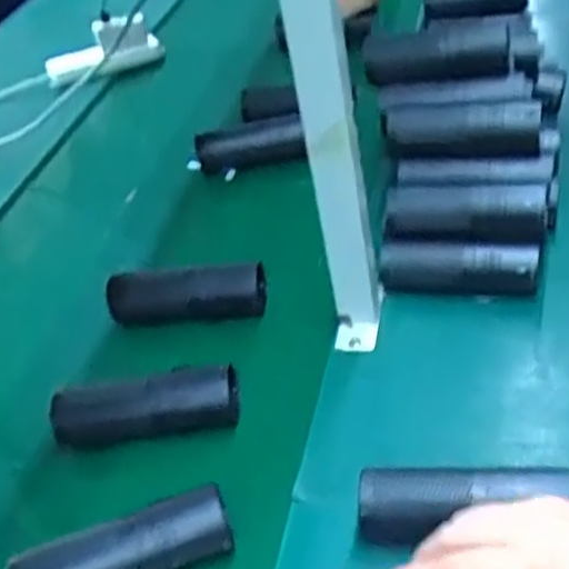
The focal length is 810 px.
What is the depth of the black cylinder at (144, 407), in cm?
74.3
